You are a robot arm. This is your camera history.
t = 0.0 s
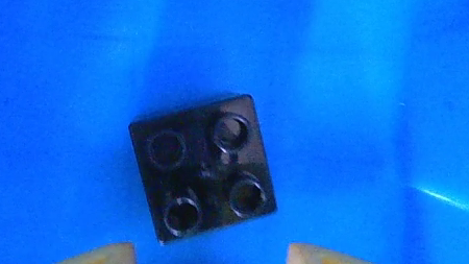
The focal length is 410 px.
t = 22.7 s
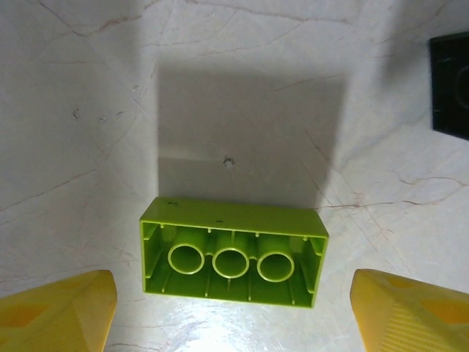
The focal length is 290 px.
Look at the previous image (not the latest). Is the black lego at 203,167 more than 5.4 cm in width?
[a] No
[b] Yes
a
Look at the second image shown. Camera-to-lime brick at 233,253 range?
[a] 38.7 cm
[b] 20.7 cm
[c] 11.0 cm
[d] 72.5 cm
c
